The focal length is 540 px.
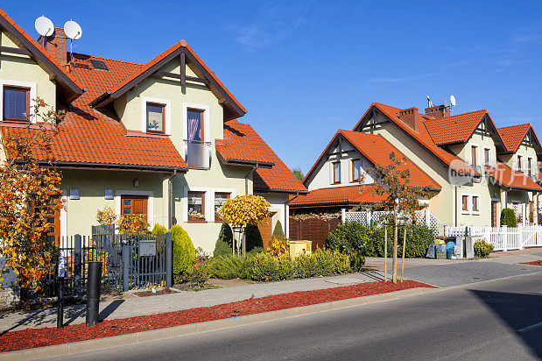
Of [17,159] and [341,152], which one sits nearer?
[17,159]

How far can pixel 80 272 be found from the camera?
12595 millimetres

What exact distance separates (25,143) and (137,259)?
18.6 ft

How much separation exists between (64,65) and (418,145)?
69.3 ft

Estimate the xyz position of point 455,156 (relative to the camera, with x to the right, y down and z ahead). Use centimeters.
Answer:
(1169, -152, 3389)

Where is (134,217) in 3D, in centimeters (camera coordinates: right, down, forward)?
(-387, 105, 1558)

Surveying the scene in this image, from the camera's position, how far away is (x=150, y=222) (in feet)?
58.8

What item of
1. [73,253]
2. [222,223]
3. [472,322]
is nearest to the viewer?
[472,322]

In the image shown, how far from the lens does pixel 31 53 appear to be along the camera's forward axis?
16.5 meters

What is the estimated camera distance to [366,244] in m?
25.0

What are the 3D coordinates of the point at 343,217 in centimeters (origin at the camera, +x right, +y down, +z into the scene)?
(387, 198, 2876)

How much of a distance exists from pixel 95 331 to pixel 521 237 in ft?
89.4

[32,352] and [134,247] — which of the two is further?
[134,247]

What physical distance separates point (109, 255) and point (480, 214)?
2633cm

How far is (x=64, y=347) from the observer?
8.25 metres

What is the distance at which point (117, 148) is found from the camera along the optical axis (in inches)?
687

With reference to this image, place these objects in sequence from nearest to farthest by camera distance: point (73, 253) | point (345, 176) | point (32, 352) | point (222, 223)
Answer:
point (32, 352)
point (73, 253)
point (222, 223)
point (345, 176)

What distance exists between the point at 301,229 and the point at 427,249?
6.41 meters

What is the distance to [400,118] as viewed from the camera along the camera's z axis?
36.7 meters

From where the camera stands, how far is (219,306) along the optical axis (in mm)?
11401

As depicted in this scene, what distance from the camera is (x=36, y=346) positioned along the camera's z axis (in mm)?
8218

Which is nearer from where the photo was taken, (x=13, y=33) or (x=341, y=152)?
(x=13, y=33)

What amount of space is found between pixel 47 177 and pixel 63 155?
7737 mm
